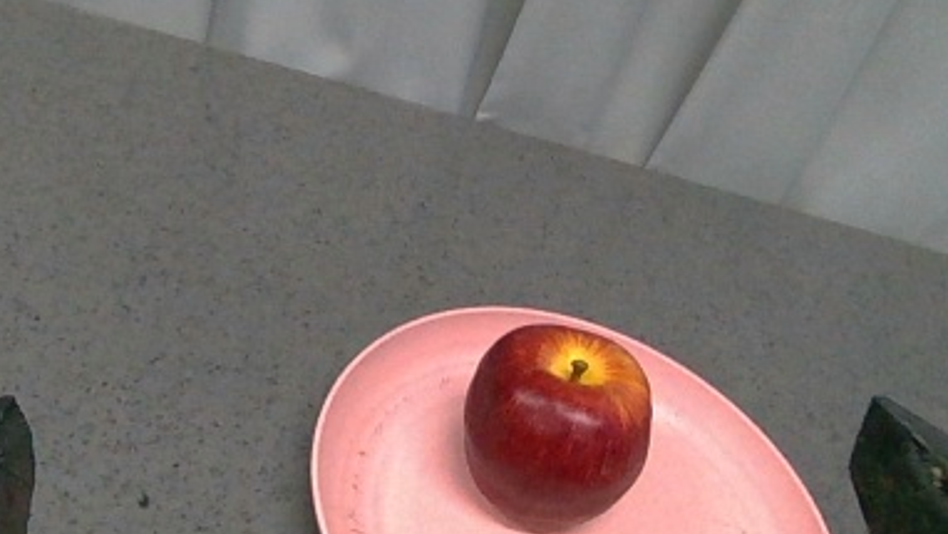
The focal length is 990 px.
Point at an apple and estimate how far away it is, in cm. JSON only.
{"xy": [557, 396], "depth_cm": 38.3}
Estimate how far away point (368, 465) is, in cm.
42.0
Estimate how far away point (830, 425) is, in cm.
52.4
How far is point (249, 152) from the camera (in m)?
0.610
